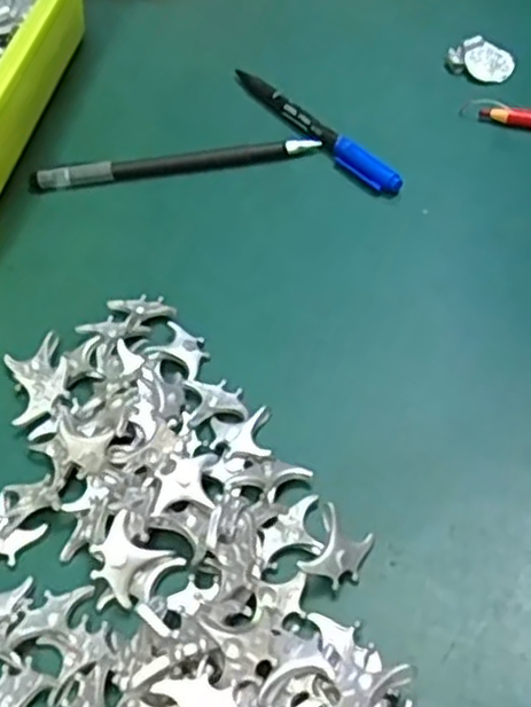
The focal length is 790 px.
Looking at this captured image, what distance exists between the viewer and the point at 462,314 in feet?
1.142

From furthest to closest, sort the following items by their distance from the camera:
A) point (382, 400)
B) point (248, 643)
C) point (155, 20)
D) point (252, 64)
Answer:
point (155, 20) → point (252, 64) → point (382, 400) → point (248, 643)

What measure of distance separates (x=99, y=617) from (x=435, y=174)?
264mm

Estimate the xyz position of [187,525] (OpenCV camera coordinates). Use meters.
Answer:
(-0.027, 0.061, 0.293)

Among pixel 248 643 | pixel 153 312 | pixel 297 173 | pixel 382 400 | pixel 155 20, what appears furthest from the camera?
pixel 155 20

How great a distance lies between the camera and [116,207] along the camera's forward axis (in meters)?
0.409

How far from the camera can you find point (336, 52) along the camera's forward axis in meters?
0.479

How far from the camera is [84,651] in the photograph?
0.280 meters

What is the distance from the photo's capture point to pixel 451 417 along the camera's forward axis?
320 mm

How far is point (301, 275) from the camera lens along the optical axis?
0.369 metres

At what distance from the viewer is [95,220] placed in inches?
16.07

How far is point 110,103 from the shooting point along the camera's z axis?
0.482m

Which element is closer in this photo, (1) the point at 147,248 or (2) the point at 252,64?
(1) the point at 147,248

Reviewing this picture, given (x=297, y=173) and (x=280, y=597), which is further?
(x=297, y=173)

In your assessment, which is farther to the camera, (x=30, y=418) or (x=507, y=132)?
(x=507, y=132)

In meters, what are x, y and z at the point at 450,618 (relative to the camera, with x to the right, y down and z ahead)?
(0.064, 0.090, 0.272)

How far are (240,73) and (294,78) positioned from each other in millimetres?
33

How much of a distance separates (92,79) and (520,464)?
1.160 feet

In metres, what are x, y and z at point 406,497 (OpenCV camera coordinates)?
(0.054, 0.055, 0.301)

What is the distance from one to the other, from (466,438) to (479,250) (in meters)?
0.105

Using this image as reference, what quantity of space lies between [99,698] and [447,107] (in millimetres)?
338

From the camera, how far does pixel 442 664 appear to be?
26.3 cm

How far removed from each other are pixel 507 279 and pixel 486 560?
0.140 m
